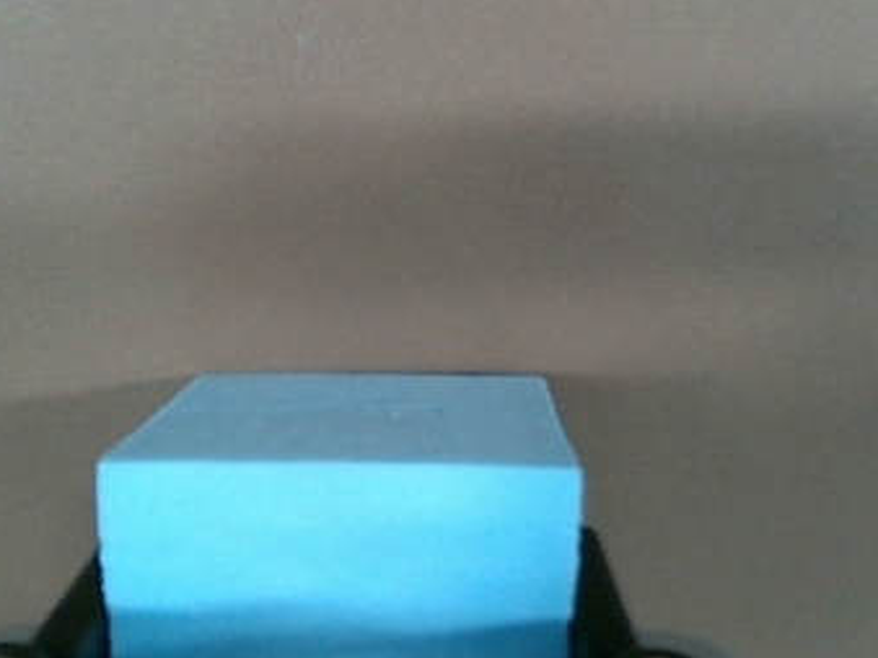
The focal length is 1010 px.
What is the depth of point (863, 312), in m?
0.187
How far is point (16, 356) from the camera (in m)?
0.178
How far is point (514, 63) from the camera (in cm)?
17.4
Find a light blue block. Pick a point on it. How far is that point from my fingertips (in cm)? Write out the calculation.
Where the fingertips would meet: pixel (362, 573), depth ≈ 16.4 cm
Light blue block: pixel (337, 553), depth ≈ 13.3 cm
Forward = object depth − fingertip depth = 13.3 − 16.4 = -3.1 cm
Right of the fingertips ≈ -0.1 cm
Down from the fingertips ≈ -1.4 cm
Straight-line distance = √(forward² + right² + down²) = √((-3.1)² + (-0.1)² + (-1.4)²) = 3.4 cm
